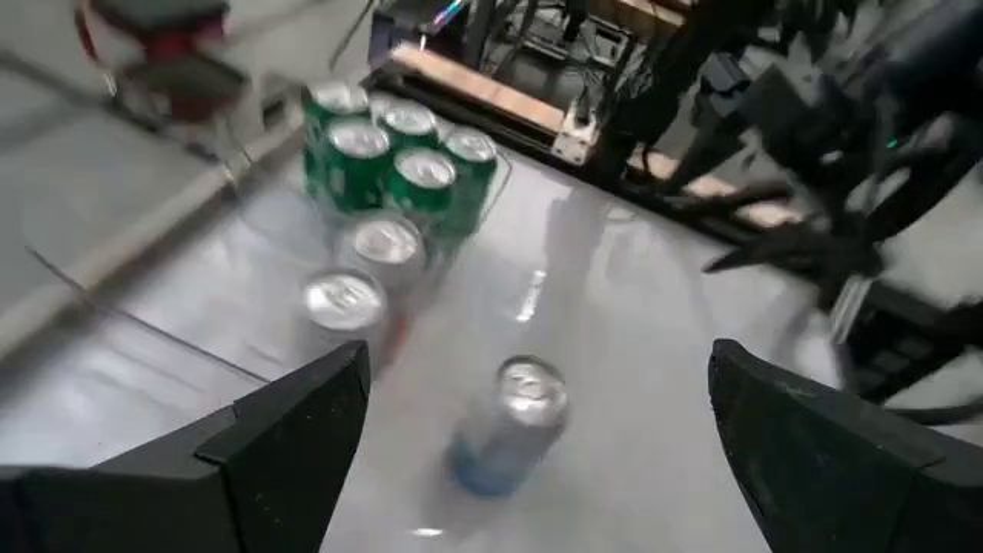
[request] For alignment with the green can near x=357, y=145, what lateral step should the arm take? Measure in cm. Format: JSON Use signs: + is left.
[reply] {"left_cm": 13.5}
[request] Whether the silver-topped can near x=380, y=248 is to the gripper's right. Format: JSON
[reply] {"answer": false}
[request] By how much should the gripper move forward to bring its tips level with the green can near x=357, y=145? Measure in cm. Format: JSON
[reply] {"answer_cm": 36.3}
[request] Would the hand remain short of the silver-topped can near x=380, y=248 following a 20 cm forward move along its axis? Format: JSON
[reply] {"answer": true}
